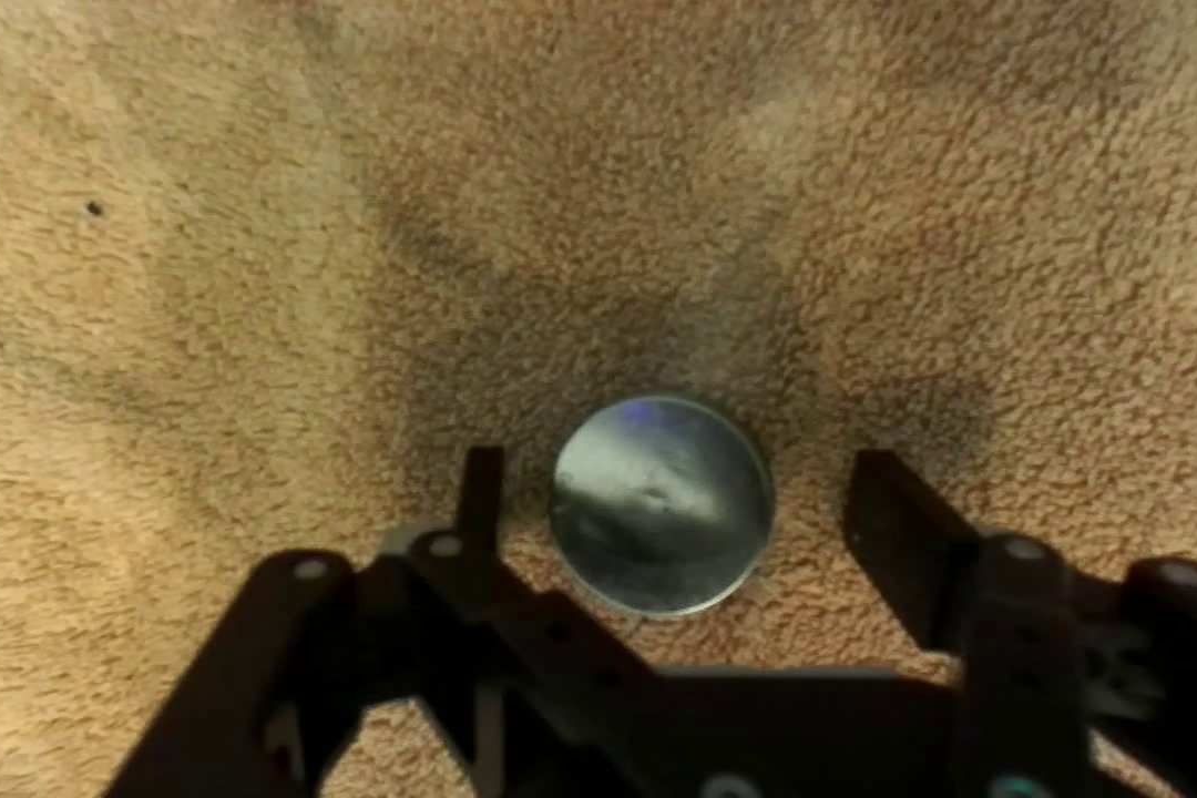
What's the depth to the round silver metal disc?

0.158 m

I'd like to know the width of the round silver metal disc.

0.043 m

